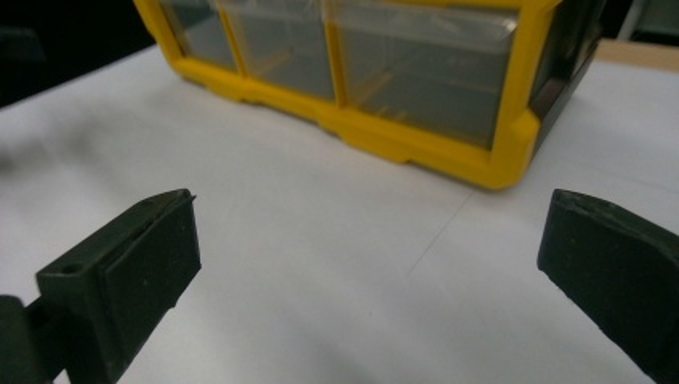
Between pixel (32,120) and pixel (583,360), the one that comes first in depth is pixel (583,360).
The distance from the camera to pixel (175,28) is 14.4 inches.
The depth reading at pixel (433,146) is 8.8 inches.
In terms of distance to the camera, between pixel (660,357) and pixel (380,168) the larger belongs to pixel (380,168).
